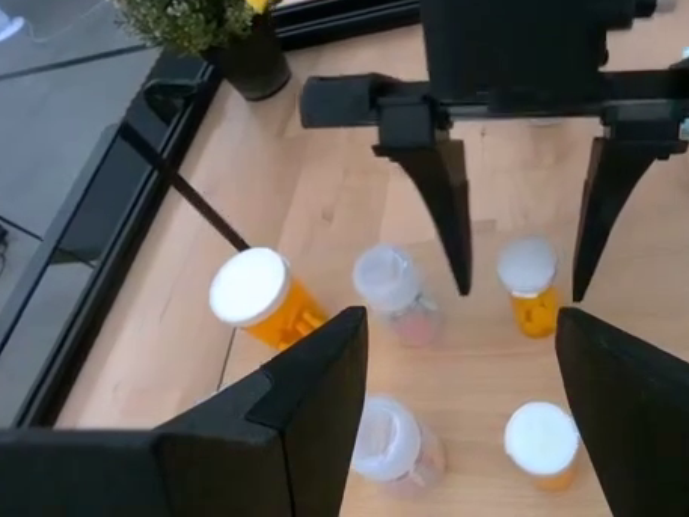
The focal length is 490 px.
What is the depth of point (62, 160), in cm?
237.5
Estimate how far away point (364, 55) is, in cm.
55.0
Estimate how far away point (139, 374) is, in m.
0.39
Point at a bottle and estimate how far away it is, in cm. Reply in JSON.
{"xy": [397, 451], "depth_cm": 19.7}
